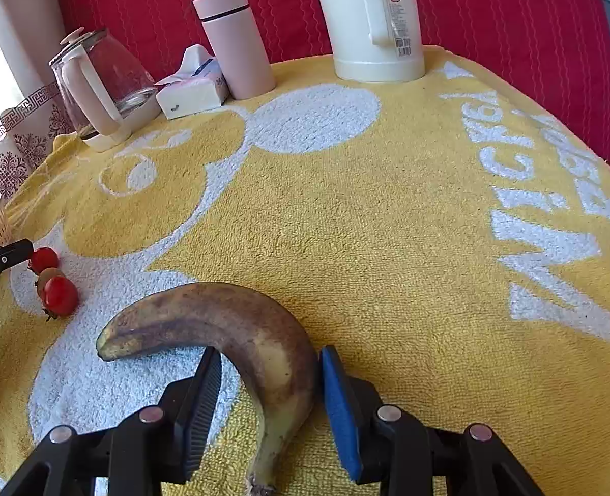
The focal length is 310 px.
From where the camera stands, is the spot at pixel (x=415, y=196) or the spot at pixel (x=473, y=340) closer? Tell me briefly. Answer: It's the spot at pixel (x=473, y=340).
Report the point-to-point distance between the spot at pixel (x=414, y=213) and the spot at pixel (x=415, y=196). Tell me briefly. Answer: My estimate is 1.5 centimeters.
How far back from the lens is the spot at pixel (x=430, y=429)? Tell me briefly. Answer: 7.4 centimeters, roughly.
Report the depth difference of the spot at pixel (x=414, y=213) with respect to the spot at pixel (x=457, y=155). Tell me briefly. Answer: My estimate is -3.3 centimeters.
